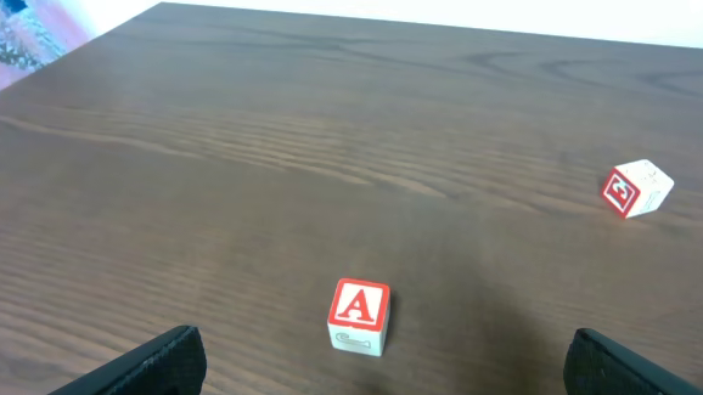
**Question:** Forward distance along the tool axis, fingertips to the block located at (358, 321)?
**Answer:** 9.4 cm

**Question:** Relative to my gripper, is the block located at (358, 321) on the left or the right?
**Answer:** Left

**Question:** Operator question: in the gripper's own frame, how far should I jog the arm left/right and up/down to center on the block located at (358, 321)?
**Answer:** 1.2 cm to the left; 7.6 cm down

